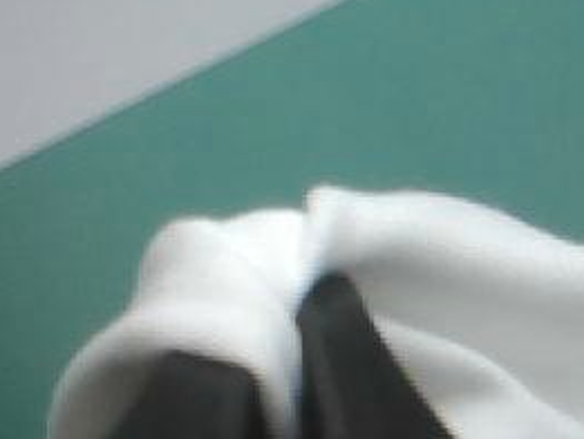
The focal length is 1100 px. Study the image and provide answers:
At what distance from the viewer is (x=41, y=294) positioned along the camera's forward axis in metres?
0.744

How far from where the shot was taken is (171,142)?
821 mm

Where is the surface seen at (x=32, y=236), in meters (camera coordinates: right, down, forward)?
(-0.181, 0.011, 0.777)

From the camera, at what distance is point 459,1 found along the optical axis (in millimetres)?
887

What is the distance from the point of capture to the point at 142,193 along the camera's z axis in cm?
79.2

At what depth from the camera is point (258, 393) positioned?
9.8 centimetres

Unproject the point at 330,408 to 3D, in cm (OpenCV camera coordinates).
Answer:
(0.3, 1.5, 9.1)

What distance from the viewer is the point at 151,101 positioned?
852 millimetres

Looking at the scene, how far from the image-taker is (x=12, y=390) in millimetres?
699

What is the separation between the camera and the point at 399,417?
90 mm

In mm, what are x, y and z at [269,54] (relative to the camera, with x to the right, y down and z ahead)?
(-18, -130, 871)

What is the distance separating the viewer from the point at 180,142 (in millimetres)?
820
